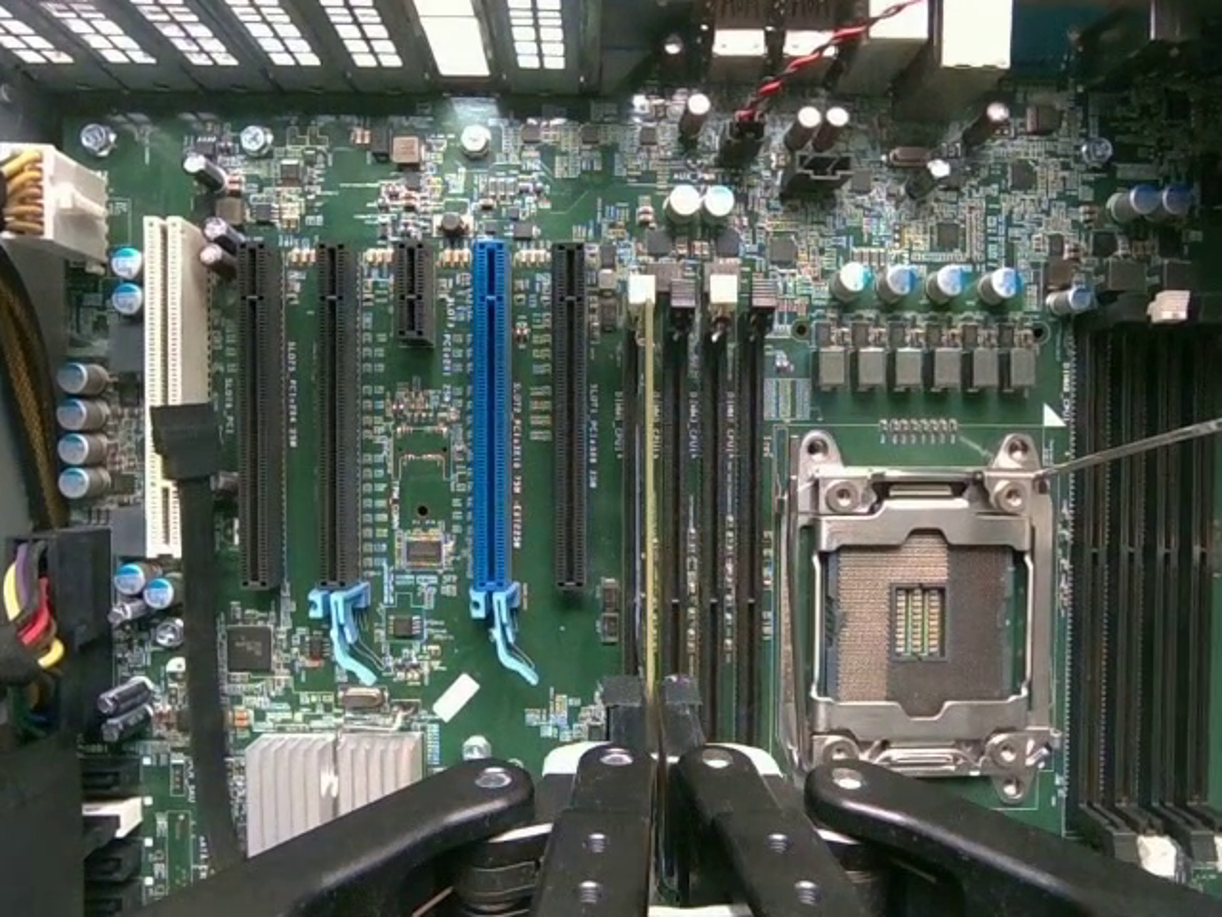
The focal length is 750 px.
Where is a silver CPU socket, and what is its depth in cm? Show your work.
Position in the image: (925, 612)
Edges: (793, 620), (1051, 615)
Span in pixels = √((1051 − 793)² + (620 − 615)²) = 258 px
Actual span ≈ 7.2 cm
Depth = focal length × actual span / span in pixels = 750 × 7.2 / 258 = 20.9 cm
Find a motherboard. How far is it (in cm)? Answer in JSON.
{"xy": [430, 381], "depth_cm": 20.2}
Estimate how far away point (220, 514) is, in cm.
20.1
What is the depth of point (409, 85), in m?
0.197
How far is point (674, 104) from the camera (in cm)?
20.2
